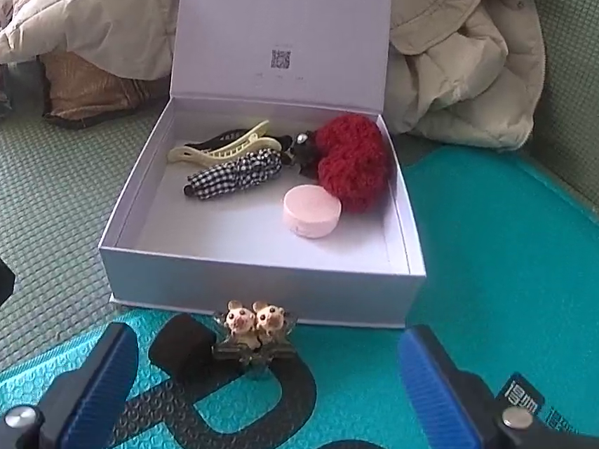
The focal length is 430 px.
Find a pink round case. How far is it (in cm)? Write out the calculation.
Location: (311, 210)
Opposite edges: (283, 211), (341, 211)
Size in the image = 341 - 283 = 58 px
True size ~ 5.0 cm
Depth = focal length * true size / size in the image = 430 * 5.0 / 58 = 37.1 cm
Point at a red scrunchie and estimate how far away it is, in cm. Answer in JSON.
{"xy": [351, 159], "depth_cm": 36.4}
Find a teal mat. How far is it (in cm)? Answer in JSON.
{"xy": [515, 288], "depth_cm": 34.7}
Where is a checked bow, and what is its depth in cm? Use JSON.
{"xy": [236, 176], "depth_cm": 39.8}
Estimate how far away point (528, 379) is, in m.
0.281
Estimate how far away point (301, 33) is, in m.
0.419
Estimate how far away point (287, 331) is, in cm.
28.3
